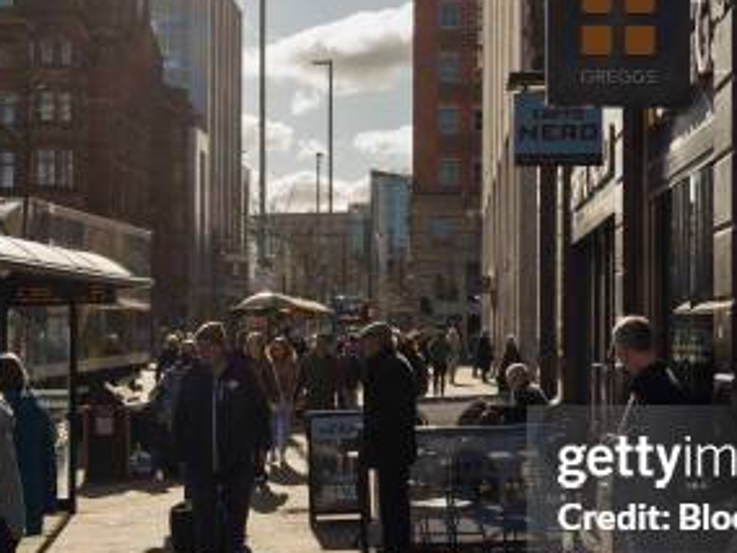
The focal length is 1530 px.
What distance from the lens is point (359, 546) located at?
42.3ft

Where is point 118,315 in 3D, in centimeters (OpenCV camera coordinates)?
(-654, 102, 4015)

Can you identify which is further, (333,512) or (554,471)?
(333,512)

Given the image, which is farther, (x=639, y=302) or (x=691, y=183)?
(x=639, y=302)

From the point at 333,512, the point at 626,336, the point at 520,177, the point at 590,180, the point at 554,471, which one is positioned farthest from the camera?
the point at 520,177

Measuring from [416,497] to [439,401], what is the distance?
25.5ft

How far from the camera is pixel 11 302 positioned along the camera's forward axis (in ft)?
51.0

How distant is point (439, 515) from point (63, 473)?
27.4 feet

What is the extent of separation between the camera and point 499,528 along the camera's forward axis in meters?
12.0

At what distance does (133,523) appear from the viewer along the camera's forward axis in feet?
49.0

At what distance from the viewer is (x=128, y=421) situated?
1925cm

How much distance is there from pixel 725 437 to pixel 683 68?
3.64m

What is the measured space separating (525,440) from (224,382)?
2.42 m

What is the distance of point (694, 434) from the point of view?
7.55 metres

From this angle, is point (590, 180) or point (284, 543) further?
point (590, 180)

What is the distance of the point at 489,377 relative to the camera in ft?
138

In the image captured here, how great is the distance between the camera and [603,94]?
10.4 m

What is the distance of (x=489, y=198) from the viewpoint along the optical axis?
55117 millimetres

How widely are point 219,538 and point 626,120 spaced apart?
4974 millimetres

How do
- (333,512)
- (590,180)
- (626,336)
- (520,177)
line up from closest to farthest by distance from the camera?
(626,336)
(333,512)
(590,180)
(520,177)

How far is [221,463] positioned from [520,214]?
2405 centimetres

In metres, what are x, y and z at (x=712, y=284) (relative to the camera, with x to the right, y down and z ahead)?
(2.11, 0.05, 9.41)

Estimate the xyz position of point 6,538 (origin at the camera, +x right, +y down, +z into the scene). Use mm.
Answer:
(-1859, 1346, 7873)
